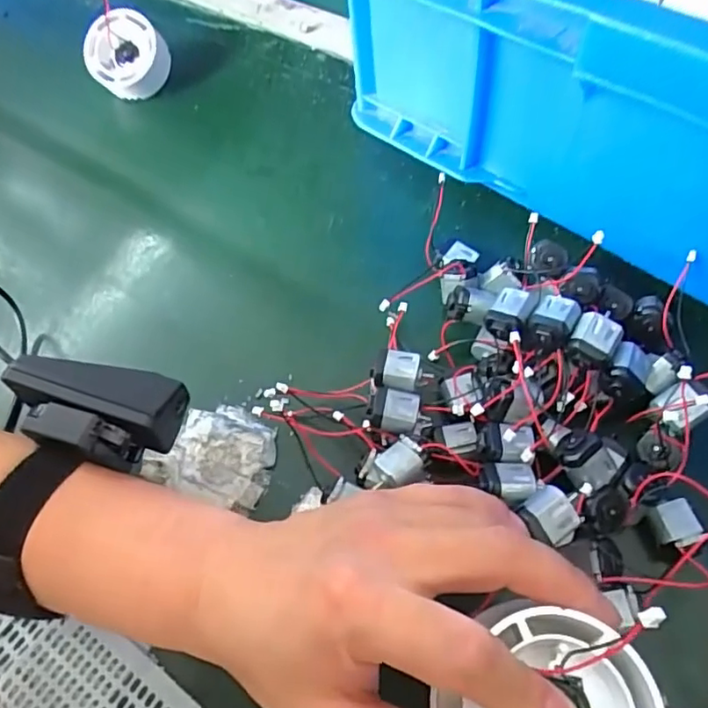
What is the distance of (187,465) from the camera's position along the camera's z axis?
0.972ft

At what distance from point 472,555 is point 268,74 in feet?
1.24

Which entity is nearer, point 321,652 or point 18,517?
point 321,652

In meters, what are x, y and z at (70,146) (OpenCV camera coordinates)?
(-0.220, -0.161, 0.463)

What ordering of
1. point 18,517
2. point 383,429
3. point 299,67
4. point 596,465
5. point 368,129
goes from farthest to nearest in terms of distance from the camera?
1. point 299,67
2. point 368,129
3. point 383,429
4. point 596,465
5. point 18,517

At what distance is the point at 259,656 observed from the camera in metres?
0.18

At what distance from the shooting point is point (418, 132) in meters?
0.35

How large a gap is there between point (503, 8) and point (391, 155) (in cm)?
12.4

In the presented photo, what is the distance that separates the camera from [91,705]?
0.813 feet

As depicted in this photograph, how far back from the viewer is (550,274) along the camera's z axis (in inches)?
11.50

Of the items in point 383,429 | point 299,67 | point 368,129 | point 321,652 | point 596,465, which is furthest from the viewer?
point 299,67

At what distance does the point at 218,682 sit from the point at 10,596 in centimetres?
9.0

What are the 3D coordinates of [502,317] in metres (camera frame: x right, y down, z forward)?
(0.069, -0.017, 0.278)

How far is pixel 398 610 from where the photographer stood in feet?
0.54

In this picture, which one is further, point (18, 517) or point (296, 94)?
point (296, 94)

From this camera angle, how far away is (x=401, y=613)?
16.4 centimetres

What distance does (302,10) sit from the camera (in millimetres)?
465

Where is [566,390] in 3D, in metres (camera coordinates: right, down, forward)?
(0.096, 0.017, 0.271)

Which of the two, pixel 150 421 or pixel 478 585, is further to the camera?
pixel 150 421

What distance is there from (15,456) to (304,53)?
0.34 meters

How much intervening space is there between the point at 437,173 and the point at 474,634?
261 millimetres

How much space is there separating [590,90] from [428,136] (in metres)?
0.12

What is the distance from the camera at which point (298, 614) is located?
0.18m
